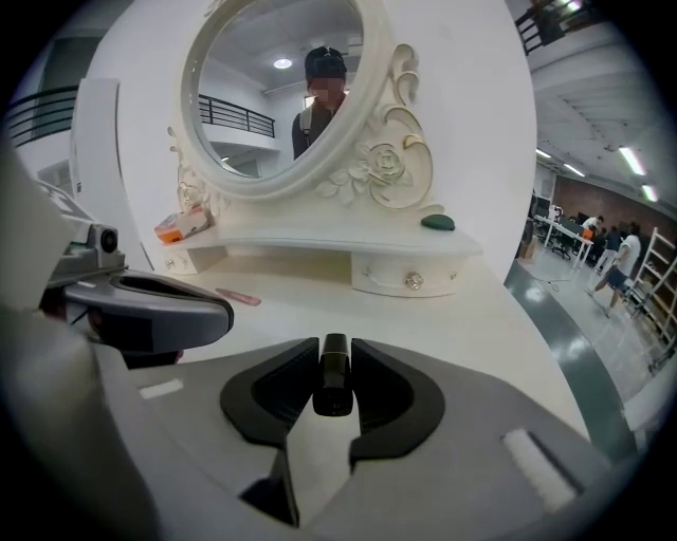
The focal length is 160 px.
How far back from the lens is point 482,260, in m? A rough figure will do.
0.32
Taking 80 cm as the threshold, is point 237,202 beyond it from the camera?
no
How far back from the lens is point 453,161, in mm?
217
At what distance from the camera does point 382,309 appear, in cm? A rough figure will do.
22
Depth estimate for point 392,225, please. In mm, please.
262
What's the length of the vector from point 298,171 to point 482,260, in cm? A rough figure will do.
47
